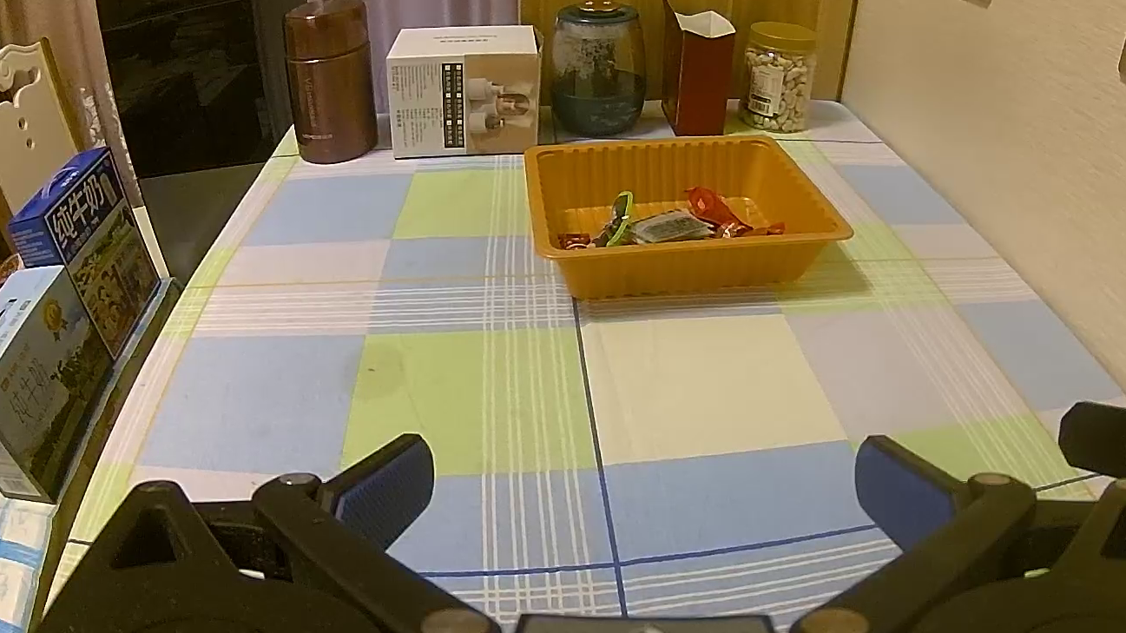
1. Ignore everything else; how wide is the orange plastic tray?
27.4 centimetres
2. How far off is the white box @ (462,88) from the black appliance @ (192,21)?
53.0 centimetres
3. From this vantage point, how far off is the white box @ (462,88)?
72.4 centimetres
